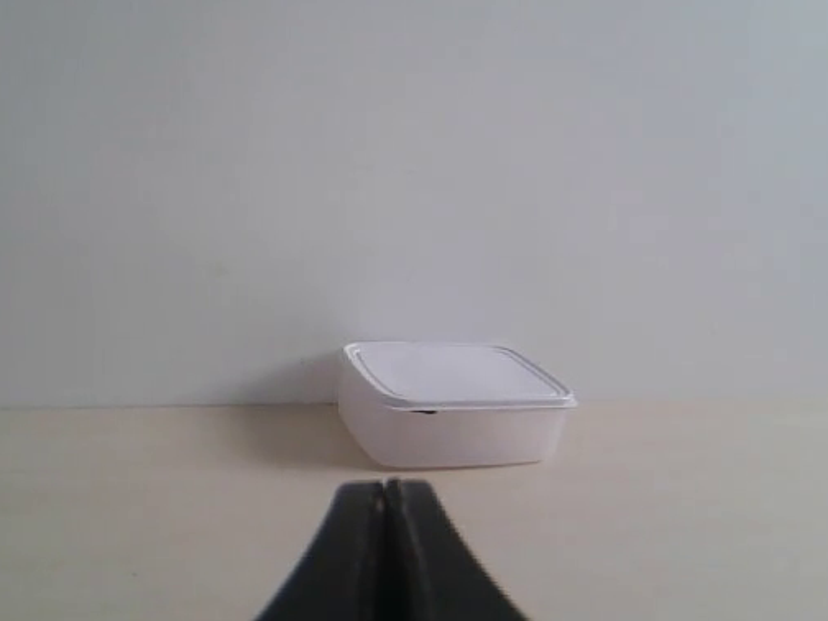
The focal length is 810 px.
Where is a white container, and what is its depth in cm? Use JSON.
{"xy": [421, 403], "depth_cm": 62.0}
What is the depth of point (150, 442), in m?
0.631
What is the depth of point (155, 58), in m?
0.582
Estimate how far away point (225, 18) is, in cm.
58.6
